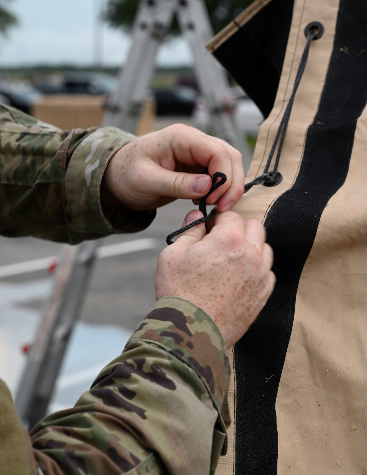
**What is the depth value of the sleeve cuff at x=191, y=344 in centimetres?**
57.0

**Is pixel x=302, y=92 nearer than 170 centimeters to the camera or not? Reply YES or NO.**
YES.

**Pixel x=333, y=258 or pixel x=89, y=219: which one is nearer the camera?**
pixel x=333, y=258

**Could you work out the distance between the sleeve cuff at x=191, y=344 and pixel x=333, y=258 in centimetres?**
16.5

**Give me the depth of pixel x=253, y=76. I need it in centimetres.**
80.8

**What's the straight distance from pixel x=302, y=92 over to pixel x=89, y=219 in centimetres?**
24.1

